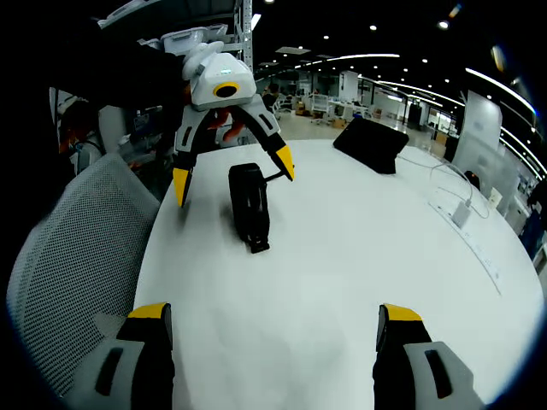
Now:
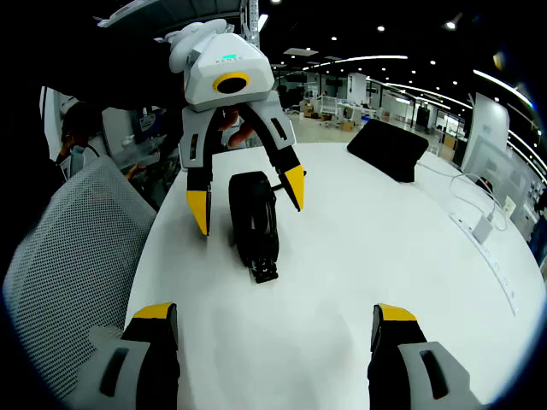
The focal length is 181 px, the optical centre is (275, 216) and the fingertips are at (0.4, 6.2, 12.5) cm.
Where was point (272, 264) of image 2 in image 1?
[264, 237]
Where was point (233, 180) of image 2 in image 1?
[232, 170]
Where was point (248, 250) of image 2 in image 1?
[245, 225]
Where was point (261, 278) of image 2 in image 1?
[255, 248]
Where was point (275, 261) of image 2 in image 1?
[267, 235]
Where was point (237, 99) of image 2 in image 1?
[229, 102]
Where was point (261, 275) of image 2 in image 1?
[255, 245]
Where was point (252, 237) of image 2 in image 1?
[249, 213]
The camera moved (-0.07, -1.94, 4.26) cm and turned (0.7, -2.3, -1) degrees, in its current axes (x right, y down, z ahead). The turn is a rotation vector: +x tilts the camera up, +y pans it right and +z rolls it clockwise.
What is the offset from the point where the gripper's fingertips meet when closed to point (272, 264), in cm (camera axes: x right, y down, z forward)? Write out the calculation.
In image 1: (264, 237)
Lens distortion: small
Without the rotation = (264, 237) rotated by (-0.7, 2.3, 1) degrees = (271, 239)
Shift in y = 239 − 264 = -25 px
Pixels from centre = 239 − 216 = 23 px
Depth = (focal length × move down − pixels from centre × move ahead) ÷ shift = (181 × (-1.94) − 23 × 4.26) ÷ (-25) = (-351.14 − 97.98) ÷ (-25) = -449.12 ÷ (-25) = 18.0 cm
Right of the camera = (x − centre x) × depth ÷ focal length = (272 − 275) × 18.0 ÷ 181 = -0.3 cm
Down from the camera = (y − centre y) × depth ÷ focal length = (264 − 216) × 18.0 ÷ 181 = 4.8 cm
From the fingertips = (right, down, depth) − fingertips = (-0.3, 4.8, 18.0) − (0.4, 6.2, 12.5) = (-0.7, -1.4, 5.5) cm
If I closed now, would that point be between the fingertips? no
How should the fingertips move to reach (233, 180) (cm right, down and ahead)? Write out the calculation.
In image 1: (232, 170)
Lens distortion: small
Without the rotation = (232, 170) rotated by (-0.7, 2.3, 1) degrees = (241, 172)
Shift in x = 241 − 233 = 8 px, too small to triangulate
Depth by eye ≈ 19.1 cm
Right of the camera ≈ -4.6 cm
Down from the camera ≈ -3.9 cm
From the fingertips = (right, down, depth) − fingertips = (-4.6, -3.9, 19.1) − (0.4, 6.2, 12.5) = (-5.0, -10.1, 6.6) cm
If I closed now, would that point be between the fingertips? no
